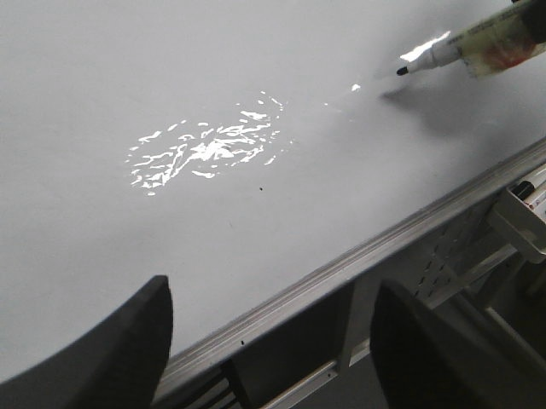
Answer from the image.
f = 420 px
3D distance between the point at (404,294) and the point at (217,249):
6.9 in
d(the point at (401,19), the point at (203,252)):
8.1 in
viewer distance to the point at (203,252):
10.3 in
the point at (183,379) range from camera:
10.1 in
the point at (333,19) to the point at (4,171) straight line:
8.3 in
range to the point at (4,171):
8.6 in
